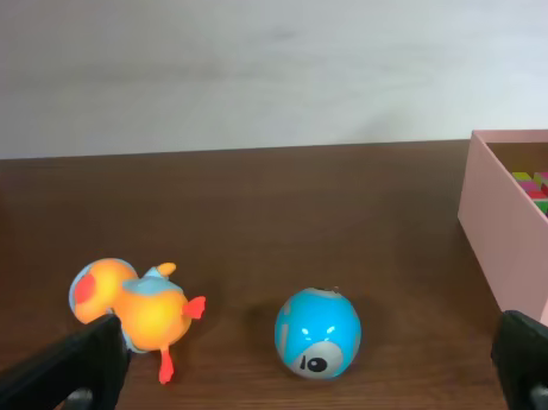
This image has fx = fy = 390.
Estimate the camera's range to the duck. In m, please. Somewhere near 0.270 m.
I'm curious how wide the ball is. In m, please. About 0.057 m, judging by the image.
I'm wondering how far the duck at pixel column 134, row 309 is from the ball at pixel column 317, row 330. In m, please. Somewhere around 0.132 m.
